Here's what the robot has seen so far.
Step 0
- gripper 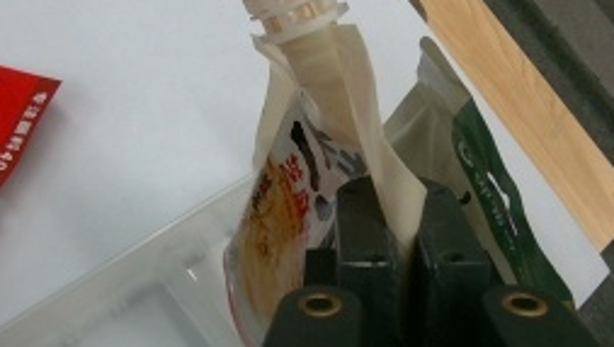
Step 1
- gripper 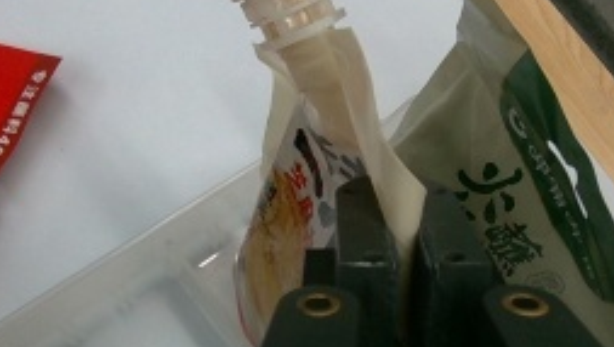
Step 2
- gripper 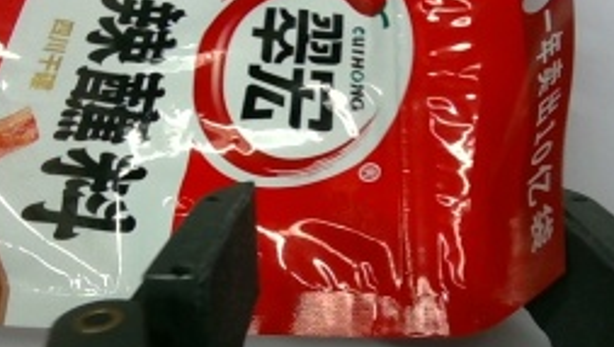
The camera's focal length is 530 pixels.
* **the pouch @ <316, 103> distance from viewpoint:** 0.141 m
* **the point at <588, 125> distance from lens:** 0.133 m
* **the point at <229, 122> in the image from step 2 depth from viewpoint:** 0.144 m
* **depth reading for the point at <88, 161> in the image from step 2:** 0.142 m
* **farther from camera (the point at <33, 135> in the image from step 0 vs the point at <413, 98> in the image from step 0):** The point at <33, 135> in the image from step 0
